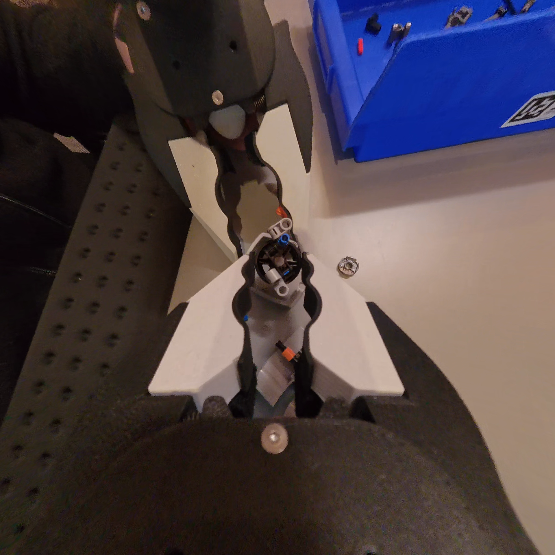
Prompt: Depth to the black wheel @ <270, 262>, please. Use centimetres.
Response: approx. 14.3 cm

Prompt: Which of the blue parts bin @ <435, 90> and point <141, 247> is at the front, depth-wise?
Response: the blue parts bin @ <435, 90>

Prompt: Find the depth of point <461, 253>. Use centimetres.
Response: approx. 18.9 cm

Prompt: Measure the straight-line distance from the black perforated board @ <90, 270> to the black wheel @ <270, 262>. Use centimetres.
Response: approx. 15.9 cm

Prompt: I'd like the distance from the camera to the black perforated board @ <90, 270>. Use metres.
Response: approx. 0.194 m

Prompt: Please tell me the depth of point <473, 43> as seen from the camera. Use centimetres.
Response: approx. 11.8 cm

